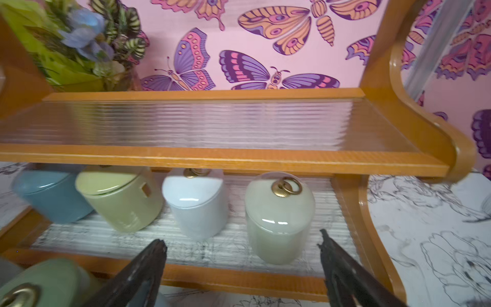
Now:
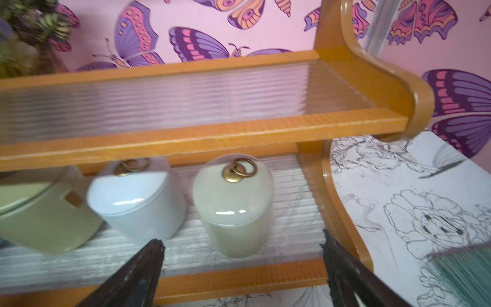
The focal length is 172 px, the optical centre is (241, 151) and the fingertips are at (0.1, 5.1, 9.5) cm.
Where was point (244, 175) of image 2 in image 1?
[291, 192]
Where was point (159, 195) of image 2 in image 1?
[215, 198]
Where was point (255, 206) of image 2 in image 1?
[297, 221]
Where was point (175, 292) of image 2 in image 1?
[221, 282]
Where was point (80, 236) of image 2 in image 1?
[144, 221]
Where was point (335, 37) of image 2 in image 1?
[382, 82]
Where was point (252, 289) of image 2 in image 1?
[285, 294]
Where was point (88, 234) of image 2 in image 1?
[149, 221]
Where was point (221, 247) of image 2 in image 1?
[259, 251]
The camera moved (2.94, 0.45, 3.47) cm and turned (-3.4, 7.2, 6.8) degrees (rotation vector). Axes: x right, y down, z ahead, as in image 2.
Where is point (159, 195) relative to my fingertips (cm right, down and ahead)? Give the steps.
Match in image 1: (215, 198)
Lens distortion: small
Without the rotation = (215, 198) rotated by (3.4, -7.2, -6.8) degrees = (198, 192)
Disparity in x = 198 - 159 = 39 px
Pixels from centre = 198 - 241 = -43 px
Depth = (focal length · move right - pixels from centre · move ahead) / disparity = (172 · 2.94 - (-43) · 3.47) / 39 = (505.68 - (-149.21)) / 39 = 654.89 / 39 = 16.8 cm
Right of the camera ≈ -8.0 cm
Down from the camera ≈ 4.0 cm
Offset = (right, down, depth) - fingertips = (-8.0, 4.0, 16.8) - (0.1, 5.1, 9.5) = (-8.1, -1.1, 7.3) cm
Is that point where the fingertips would close? no
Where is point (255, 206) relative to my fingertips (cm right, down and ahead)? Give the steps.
Match in image 1: (297, 221)
Lens distortion: small
Without the rotation = (297, 221) rotated by (3.4, -7.2, -6.8) degrees = (280, 202)
Disparity in x = 280 - 255 = 25 px
Pixels from centre = 280 - 241 = 39 px
Depth = (focal length · move right - pixels from centre · move ahead) / disparity = (172 · 2.94 - 39 · 3.47) / 25 = (505.68 - 135.33) / 25 = 370.35 / 25 = 14.8 cm
Right of the camera ≈ 1.2 cm
Down from the camera ≈ 4.5 cm
Offset = (right, down, depth) - fingertips = (1.2, 4.5, 14.8) - (0.1, 5.1, 9.5) = (1.1, -0.6, 5.3) cm
Is that point where the fingertips would close? no
